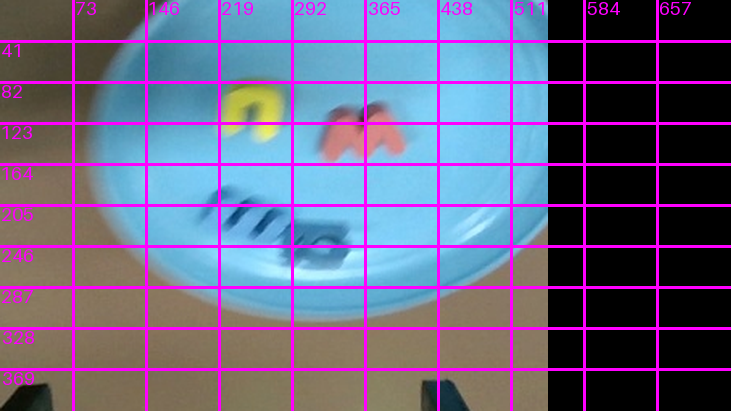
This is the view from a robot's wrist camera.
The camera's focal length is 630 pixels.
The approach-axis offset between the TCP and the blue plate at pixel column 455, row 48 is 8.9 centimeters.
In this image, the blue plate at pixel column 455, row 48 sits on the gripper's right.
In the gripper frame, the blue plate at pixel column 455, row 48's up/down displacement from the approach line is 9.5 centimeters up.
